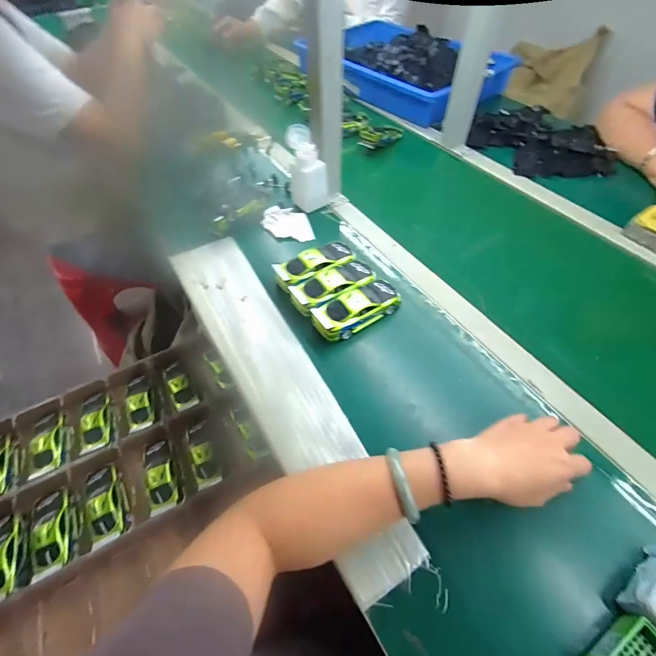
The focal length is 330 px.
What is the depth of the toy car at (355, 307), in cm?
47.0
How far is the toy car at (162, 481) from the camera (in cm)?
56.6
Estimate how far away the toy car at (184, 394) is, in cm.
64.4
